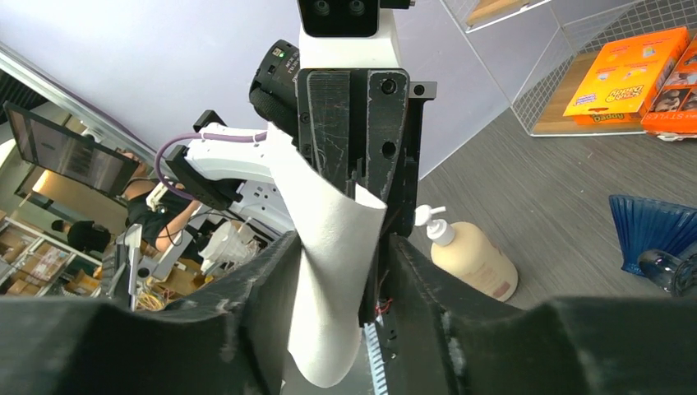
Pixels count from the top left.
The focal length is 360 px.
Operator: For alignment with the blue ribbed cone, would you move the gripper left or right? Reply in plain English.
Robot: The lateral correction needed for the blue ribbed cone is to the right.
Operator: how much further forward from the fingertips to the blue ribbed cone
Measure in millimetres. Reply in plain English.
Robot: The forward offset of the blue ribbed cone from the gripper's fingertips along the gripper's pointing direction is 132 mm.
